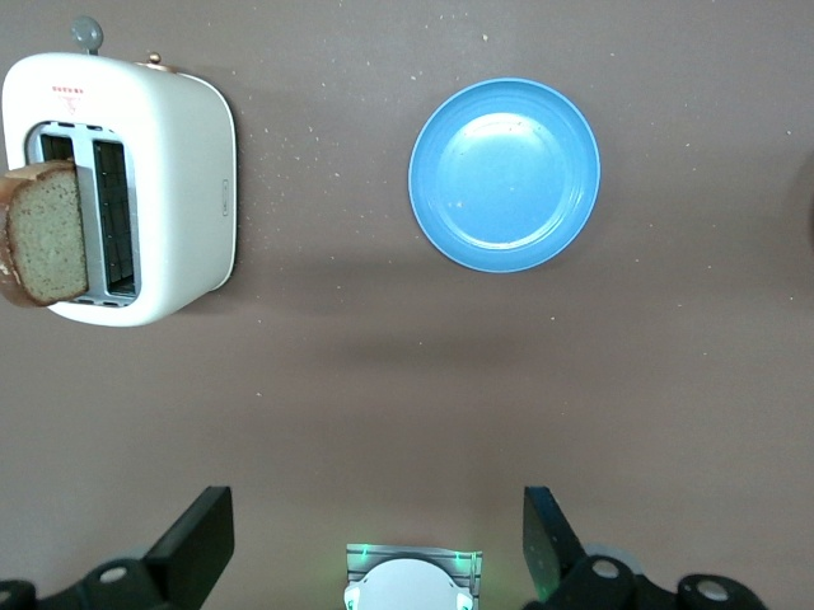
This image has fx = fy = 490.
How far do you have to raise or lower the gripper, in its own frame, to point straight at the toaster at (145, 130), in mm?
up: 184
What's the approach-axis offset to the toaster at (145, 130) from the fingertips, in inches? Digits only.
9.3
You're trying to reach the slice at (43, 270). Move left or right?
left
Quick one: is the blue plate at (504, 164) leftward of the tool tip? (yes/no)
no
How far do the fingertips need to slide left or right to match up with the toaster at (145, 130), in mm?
left: 199
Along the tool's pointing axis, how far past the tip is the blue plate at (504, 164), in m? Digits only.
0.380
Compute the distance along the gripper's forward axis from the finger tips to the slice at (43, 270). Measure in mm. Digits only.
217
